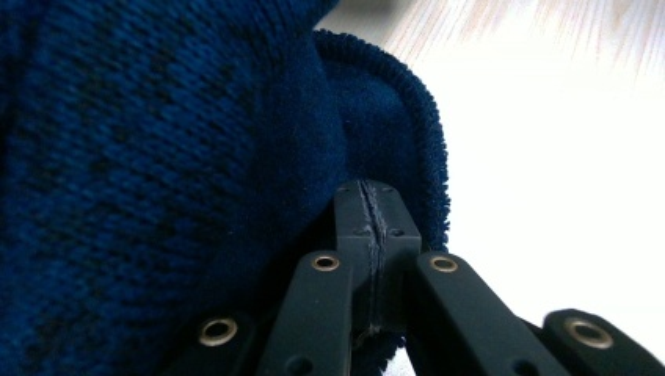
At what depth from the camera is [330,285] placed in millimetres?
64

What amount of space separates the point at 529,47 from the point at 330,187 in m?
0.126

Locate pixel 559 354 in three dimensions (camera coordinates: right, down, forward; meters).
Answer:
(0.036, 0.027, 0.054)

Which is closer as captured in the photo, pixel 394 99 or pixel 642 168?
pixel 394 99

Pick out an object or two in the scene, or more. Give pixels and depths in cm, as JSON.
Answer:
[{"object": "hat", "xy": [157, 157], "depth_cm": 5.2}]

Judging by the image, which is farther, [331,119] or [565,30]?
[565,30]

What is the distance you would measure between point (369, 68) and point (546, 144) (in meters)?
0.080

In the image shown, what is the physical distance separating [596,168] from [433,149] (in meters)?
0.083

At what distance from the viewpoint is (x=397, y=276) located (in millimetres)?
80

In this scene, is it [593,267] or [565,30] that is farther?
[565,30]

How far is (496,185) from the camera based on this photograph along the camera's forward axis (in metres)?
0.129

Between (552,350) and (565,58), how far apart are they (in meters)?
0.151

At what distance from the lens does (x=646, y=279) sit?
0.126 meters

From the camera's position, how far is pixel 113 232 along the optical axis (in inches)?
2.01

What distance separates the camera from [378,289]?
80 mm

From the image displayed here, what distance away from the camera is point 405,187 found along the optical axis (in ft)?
0.362

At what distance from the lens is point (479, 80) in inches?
5.69

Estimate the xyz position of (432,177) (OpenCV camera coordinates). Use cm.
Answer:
(3.0, -0.3, 10.3)
